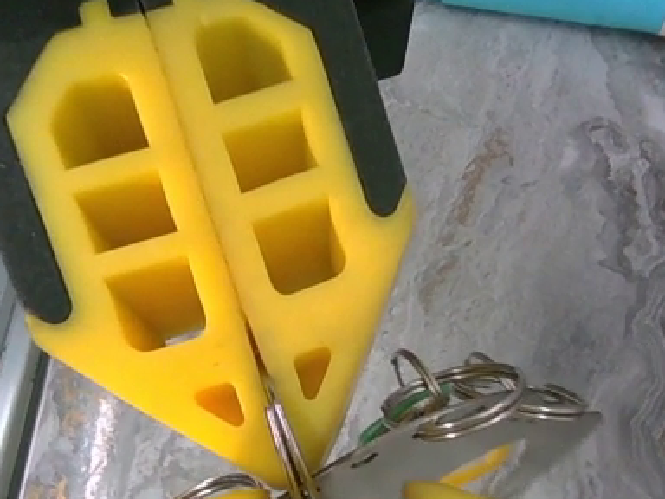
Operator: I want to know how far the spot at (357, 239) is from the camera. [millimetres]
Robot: The spot at (357, 239) is at a depth of 87 mm.
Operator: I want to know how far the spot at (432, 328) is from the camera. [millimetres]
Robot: The spot at (432, 328) is at a depth of 302 mm.
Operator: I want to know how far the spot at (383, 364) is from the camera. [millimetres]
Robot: The spot at (383, 364) is at a depth of 292 mm.
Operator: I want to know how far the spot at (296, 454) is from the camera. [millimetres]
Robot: The spot at (296, 454) is at a depth of 85 mm.
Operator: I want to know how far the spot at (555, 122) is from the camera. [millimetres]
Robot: The spot at (555, 122) is at a depth of 376 mm.
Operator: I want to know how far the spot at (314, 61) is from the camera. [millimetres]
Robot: The spot at (314, 61) is at a depth of 87 mm.
